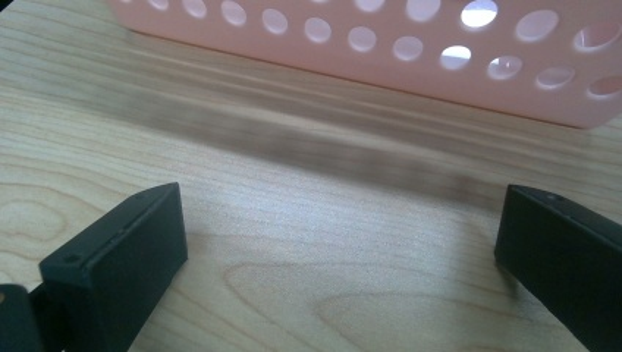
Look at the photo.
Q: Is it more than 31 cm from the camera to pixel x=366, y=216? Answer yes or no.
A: No.
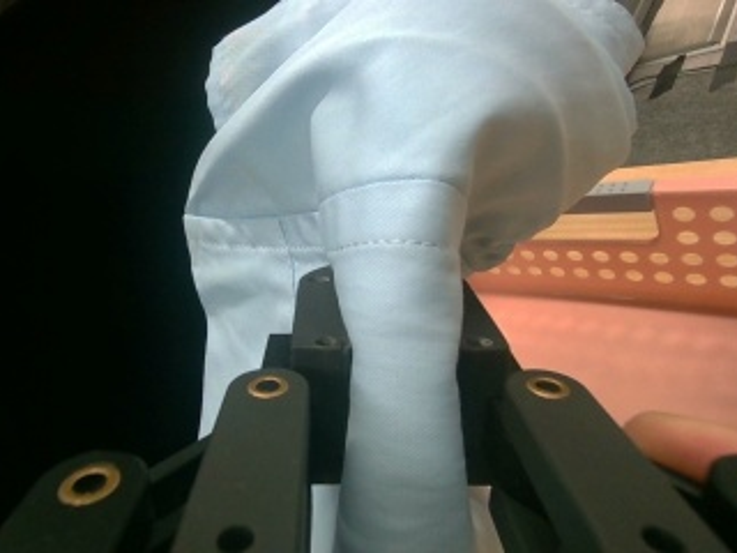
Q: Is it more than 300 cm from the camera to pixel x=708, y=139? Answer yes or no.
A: No.
